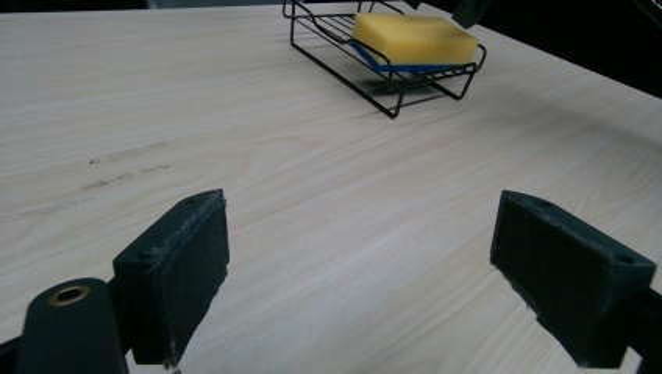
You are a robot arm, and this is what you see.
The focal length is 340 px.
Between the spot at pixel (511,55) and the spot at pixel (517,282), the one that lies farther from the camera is the spot at pixel (511,55).
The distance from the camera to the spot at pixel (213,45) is 15.6 inches.
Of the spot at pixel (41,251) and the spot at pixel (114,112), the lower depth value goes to the spot at pixel (41,251).
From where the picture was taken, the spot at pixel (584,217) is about 10.3 inches away.
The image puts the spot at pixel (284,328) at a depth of 6.5 inches.
